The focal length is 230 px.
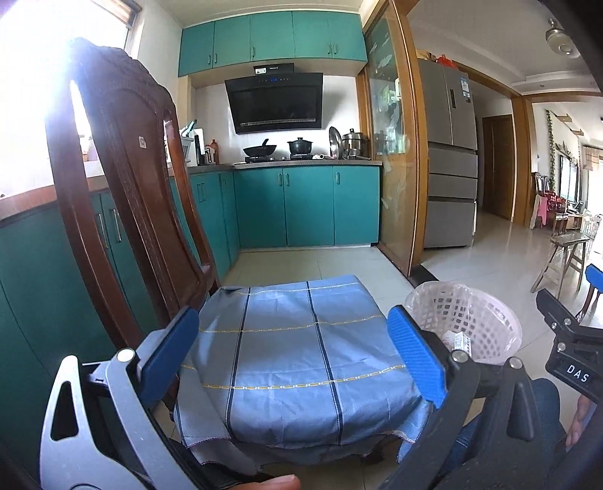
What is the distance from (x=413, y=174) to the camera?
51.83 inches

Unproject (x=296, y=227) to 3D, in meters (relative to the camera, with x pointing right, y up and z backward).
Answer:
(0.041, 0.125, -2.004)

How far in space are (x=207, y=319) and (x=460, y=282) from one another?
1659 mm

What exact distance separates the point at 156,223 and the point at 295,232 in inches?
66.36

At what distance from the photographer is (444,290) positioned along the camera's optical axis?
467 mm

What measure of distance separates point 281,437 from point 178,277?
328 mm

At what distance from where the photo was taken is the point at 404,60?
1047 mm

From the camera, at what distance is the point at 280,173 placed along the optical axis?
1.858 m

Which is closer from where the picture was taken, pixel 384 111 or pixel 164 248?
pixel 164 248

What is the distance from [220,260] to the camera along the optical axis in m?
1.485

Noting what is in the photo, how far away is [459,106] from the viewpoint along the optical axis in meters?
1.439

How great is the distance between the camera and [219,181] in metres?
1.486

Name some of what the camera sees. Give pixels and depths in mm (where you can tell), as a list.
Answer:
- blue striped cloth [294, 358]: 382 mm
- grey fridge [449, 162]: 1626 mm
- glass sliding door [392, 158]

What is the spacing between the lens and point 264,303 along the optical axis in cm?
56.6

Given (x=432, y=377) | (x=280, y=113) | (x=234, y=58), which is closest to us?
(x=432, y=377)

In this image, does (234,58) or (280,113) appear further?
(280,113)

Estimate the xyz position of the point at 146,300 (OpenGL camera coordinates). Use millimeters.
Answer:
(-488, -195, -648)

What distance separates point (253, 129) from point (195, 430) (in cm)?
240.1
